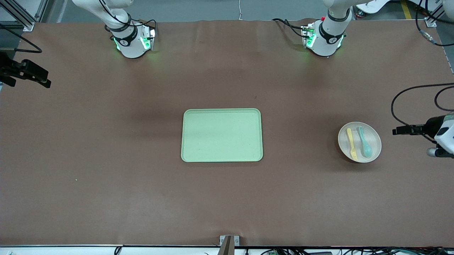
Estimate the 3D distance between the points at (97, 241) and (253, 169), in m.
0.72
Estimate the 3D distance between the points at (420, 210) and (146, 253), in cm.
116.3
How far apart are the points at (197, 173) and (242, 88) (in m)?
0.50
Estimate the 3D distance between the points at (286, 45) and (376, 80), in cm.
51.2
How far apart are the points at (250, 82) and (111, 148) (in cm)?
76.5
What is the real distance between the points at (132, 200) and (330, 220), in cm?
85.9
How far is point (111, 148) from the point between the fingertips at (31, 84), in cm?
52.9
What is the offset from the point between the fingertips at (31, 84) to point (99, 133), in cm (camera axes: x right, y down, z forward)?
-8.7, 15.0, 50.7
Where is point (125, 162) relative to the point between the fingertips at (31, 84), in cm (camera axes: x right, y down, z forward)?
5.8, 28.2, 45.7
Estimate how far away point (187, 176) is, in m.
1.07
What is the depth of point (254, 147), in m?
1.11
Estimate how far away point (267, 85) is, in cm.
122.8
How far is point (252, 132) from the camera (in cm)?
113.4
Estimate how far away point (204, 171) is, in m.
1.08
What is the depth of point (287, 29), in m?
1.36
